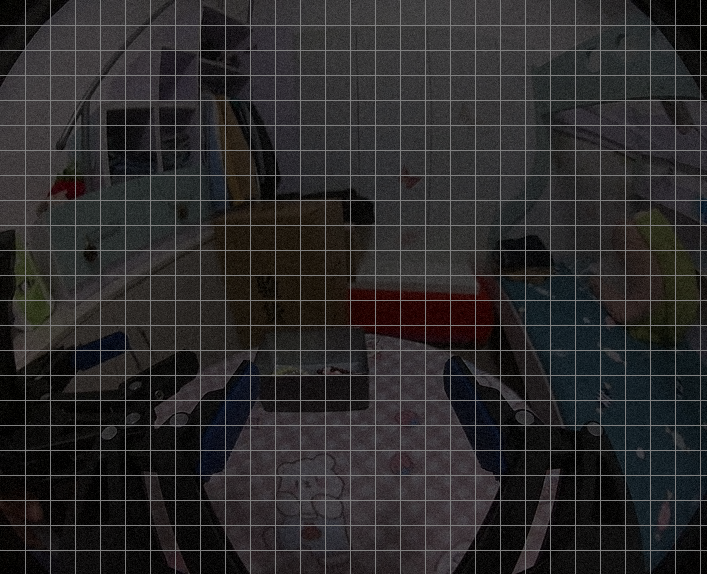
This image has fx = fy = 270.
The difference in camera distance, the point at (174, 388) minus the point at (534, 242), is -111 cm.
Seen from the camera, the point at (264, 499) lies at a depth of 22 cm.
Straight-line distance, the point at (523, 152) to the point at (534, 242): 52 cm.
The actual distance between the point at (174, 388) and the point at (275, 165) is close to 150 cm.
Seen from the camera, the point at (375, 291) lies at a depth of 139 cm.
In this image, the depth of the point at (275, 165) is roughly 136 cm.
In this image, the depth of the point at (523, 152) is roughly 116 cm.
